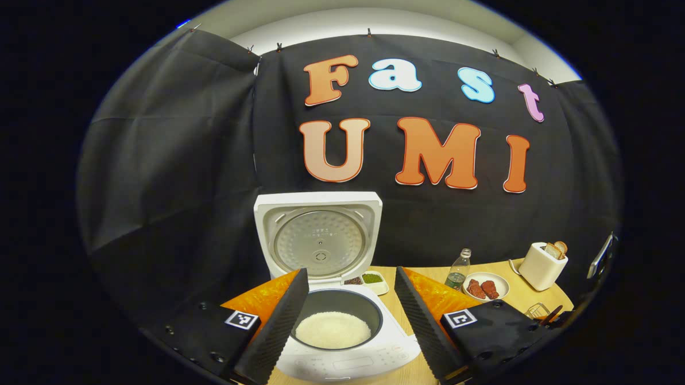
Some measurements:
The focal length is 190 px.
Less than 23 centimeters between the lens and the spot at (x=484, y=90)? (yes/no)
no
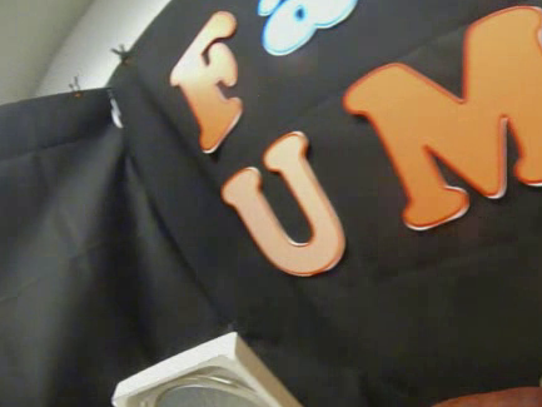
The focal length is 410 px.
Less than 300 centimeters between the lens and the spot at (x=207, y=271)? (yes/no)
yes
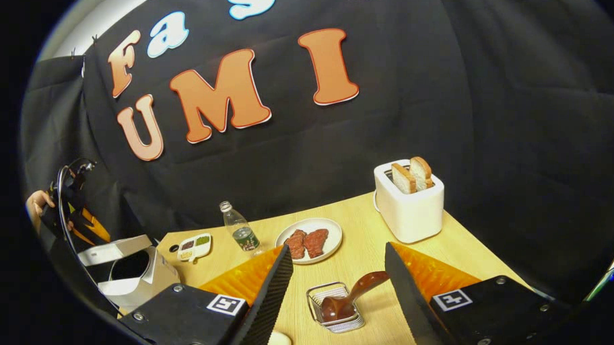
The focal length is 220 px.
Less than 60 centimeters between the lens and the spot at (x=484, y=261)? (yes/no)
yes
